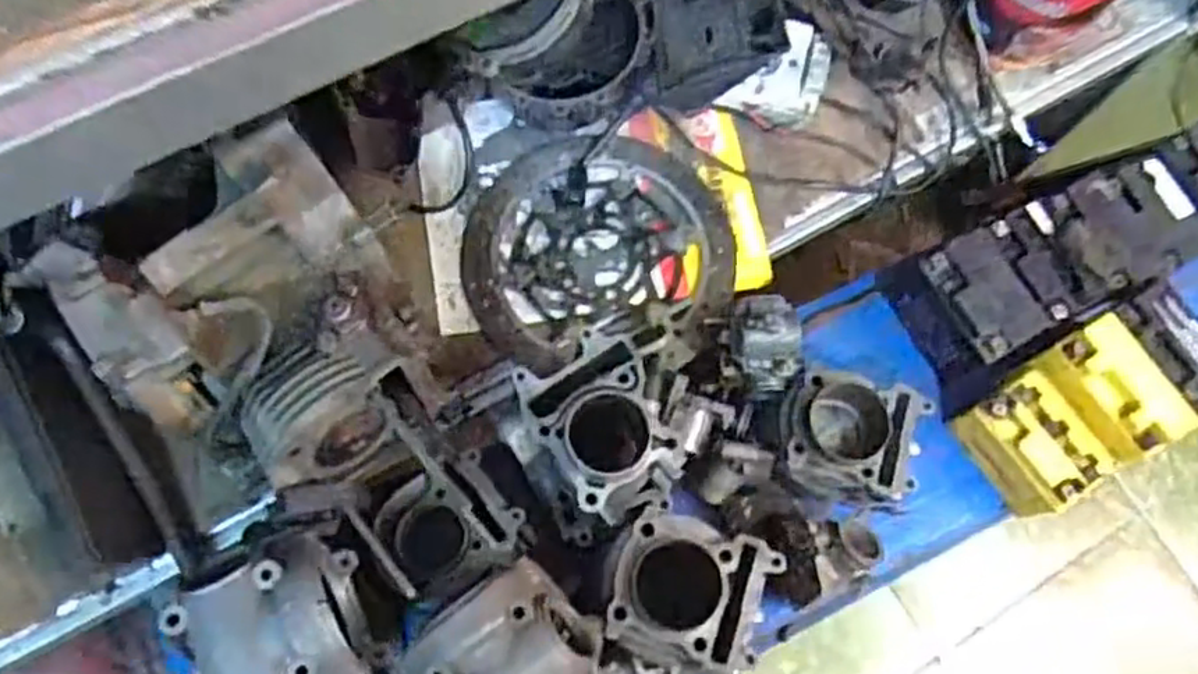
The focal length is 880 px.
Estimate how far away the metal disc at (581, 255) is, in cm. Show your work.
Endpoints: (461, 288), (721, 201)
True size ≈ 26.1 cm
Size in the image = sqrt((721 - 461)^2 + (288 - 201)^2) = 274 px
Distance from the camera = focal length * true size / size in the image = 880 * 26.1 / 274 = 83.8 cm
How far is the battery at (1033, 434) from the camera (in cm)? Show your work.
Endpoints: (995, 393), (1074, 500)
True size ≈ 12.3 cm
Size in the image = sqrt((1074 - 995)^2 + (500 - 393)^2) = 133 px
Distance from the camera = focal length * true size / size in the image = 880 * 12.3 / 133 = 81.4 cm
